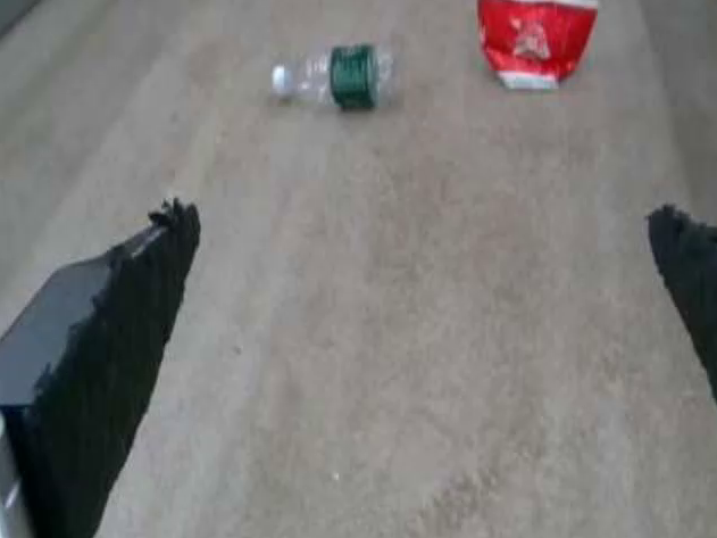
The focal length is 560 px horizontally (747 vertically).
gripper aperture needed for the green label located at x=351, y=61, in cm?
6.1
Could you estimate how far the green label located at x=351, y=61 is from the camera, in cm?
73.8
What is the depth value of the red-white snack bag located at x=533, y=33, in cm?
74.8
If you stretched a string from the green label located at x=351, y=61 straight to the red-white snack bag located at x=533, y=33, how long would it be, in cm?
24.6
